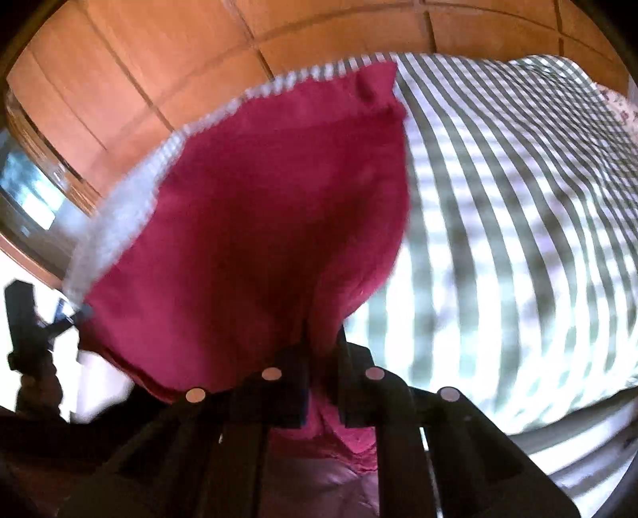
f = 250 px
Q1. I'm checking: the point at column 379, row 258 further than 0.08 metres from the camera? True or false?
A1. true

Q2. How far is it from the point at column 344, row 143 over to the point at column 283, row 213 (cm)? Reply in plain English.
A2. Straight-line distance, the point at column 344, row 143 to the point at column 283, row 213: 9.6 centimetres.

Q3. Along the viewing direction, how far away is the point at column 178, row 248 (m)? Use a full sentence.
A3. The camera sees the point at column 178, row 248 at a depth of 0.210 metres.

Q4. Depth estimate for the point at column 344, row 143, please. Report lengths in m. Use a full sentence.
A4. The point at column 344, row 143 has a depth from the camera of 0.216 metres.

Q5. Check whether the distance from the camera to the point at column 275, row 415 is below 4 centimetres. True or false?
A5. false

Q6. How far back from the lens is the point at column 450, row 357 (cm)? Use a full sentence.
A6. The camera is separated from the point at column 450, row 357 by 11.8 centimetres.

